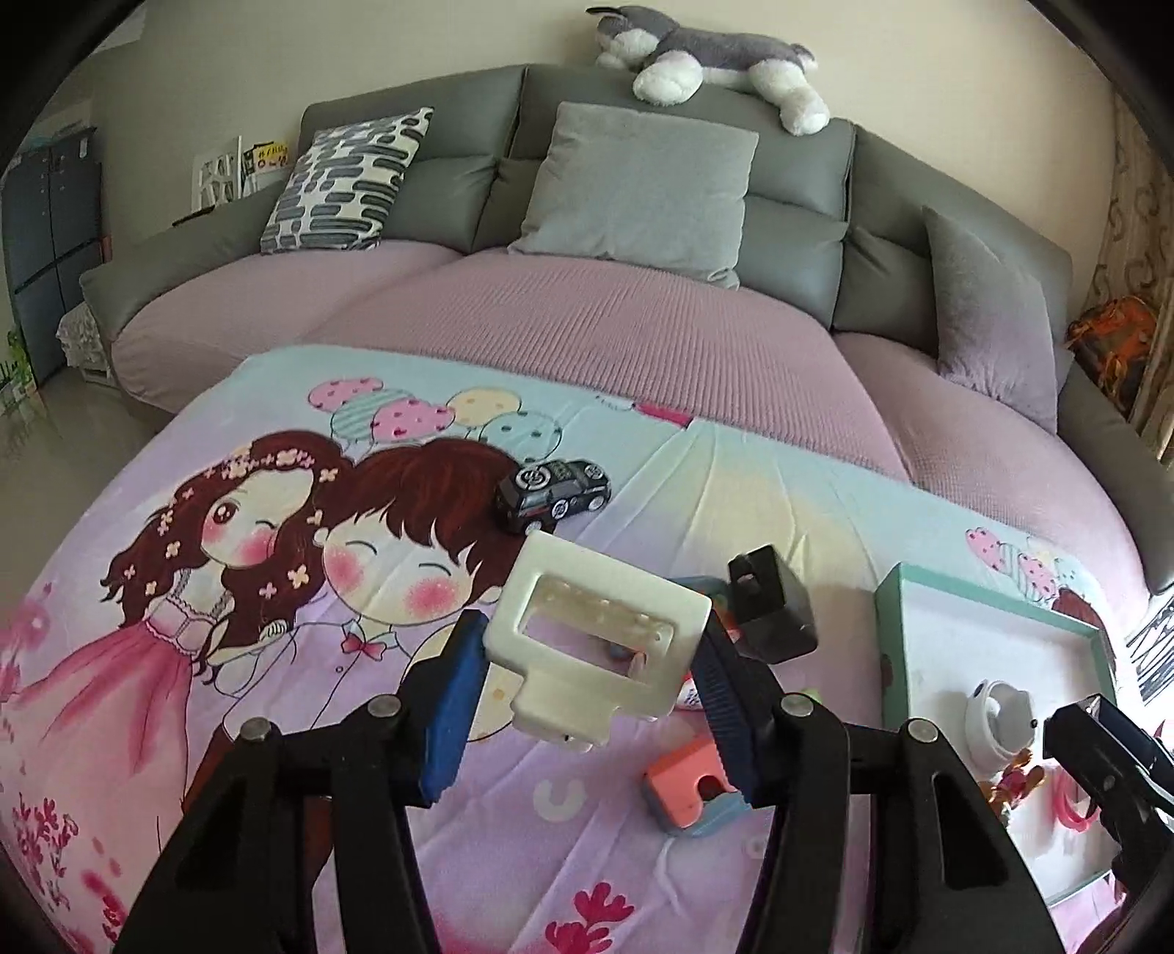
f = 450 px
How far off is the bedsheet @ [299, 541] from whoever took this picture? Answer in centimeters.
approximately 22.7 cm
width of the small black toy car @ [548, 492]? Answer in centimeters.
approximately 3.5 cm
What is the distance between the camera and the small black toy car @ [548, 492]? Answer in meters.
approximately 0.250 m
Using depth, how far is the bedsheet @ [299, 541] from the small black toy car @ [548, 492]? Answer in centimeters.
approximately 15.2 cm
